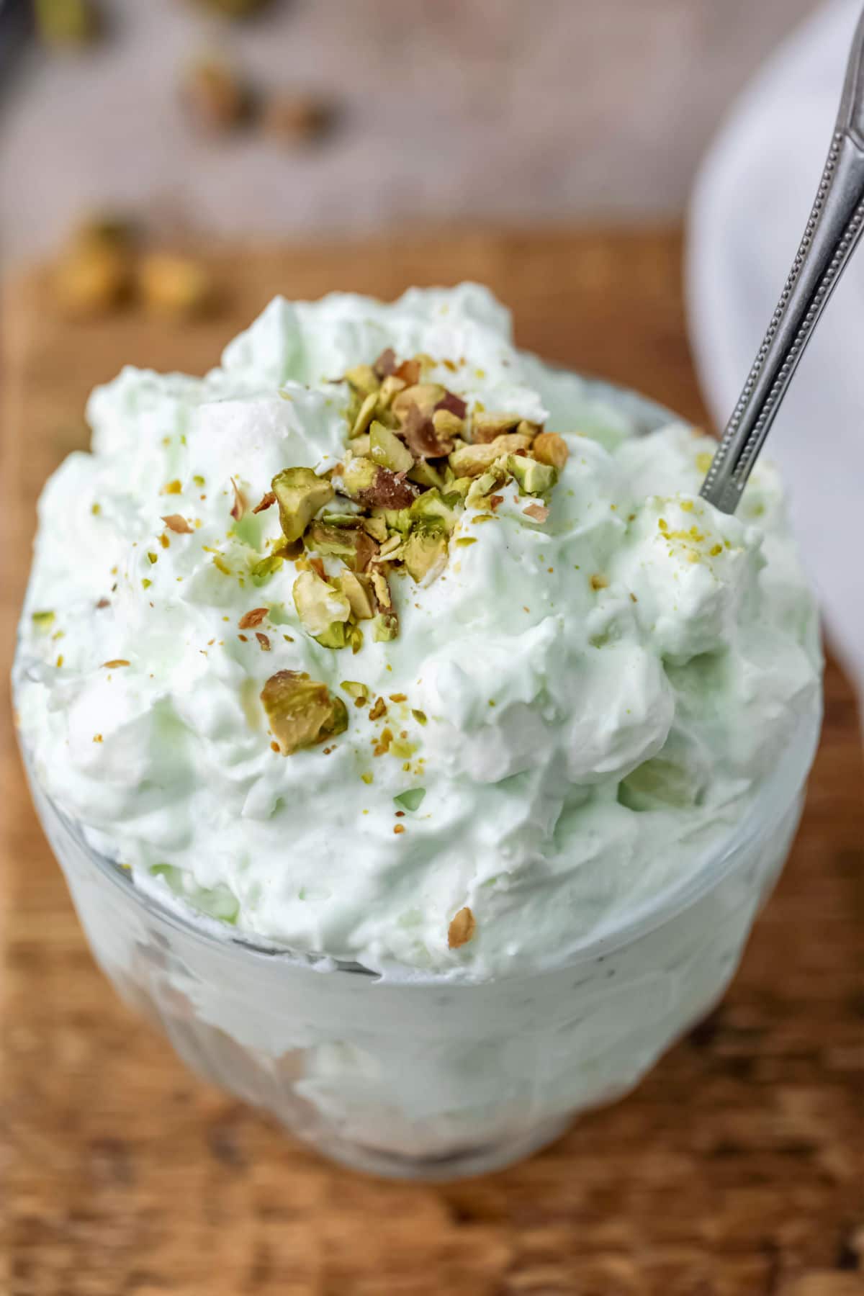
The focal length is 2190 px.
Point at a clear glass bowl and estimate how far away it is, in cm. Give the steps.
Pixel: (439, 1032)
Endpoints: (167, 1032), (737, 954)
Size in the image = √((737 − 167)² + (1032 − 954)²) = 575 px
Real size ≈ 6.4 cm
Depth = focal length × real size / size in the image = 2190 × 6.4 / 575 = 24.4 cm
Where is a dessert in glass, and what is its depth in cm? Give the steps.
Pixel: (410, 725)
Endpoints: (280, 304), (546, 1140)
Size in the image = √((546 − 280)² + (1140 − 304)²) = 877 px
Real size ≈ 9.3 cm
Depth = focal length × real size / size in the image = 2190 × 9.3 / 877 = 23.2 cm
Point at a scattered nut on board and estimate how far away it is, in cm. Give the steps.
Pixel: (95, 268)
Endpoints: (73, 317), (116, 219)
Size in the image = √((116 − 73)² + (317 − 219)²) = 107 px
Real size ≈ 1.9 cm
Depth = focal length × real size / size in the image = 2190 × 1.9 / 107 = 38.9 cm
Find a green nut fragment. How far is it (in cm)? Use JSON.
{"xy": [301, 711], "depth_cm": 22.2}
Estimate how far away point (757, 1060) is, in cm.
30.1
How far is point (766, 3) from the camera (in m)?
0.518
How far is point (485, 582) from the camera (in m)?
0.226
